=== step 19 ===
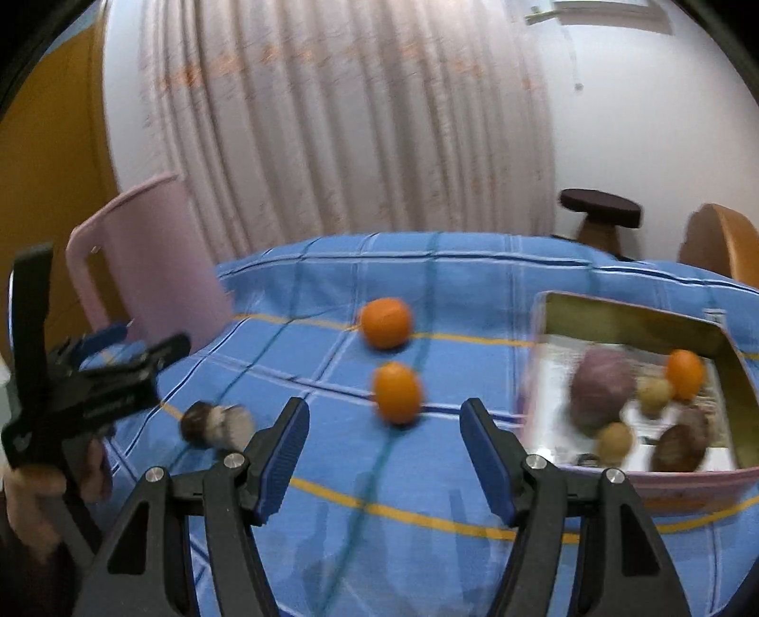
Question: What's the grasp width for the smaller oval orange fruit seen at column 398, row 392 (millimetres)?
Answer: 32mm

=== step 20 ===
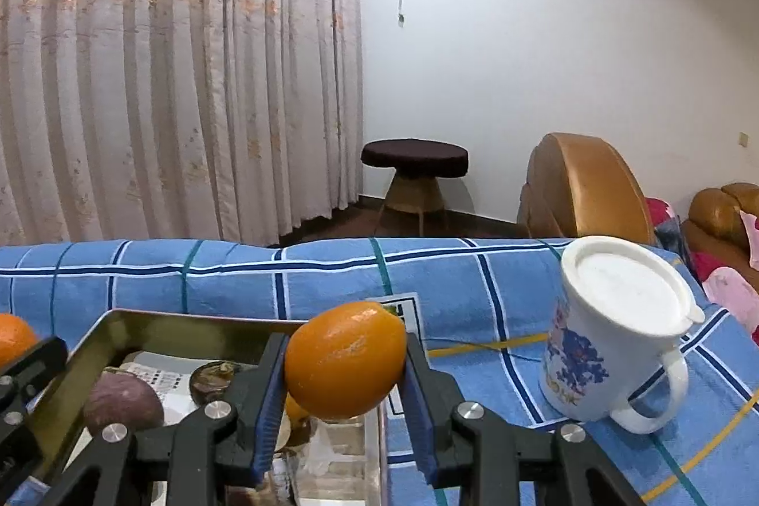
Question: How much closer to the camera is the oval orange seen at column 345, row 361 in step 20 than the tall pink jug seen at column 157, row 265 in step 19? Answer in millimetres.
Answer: 158mm

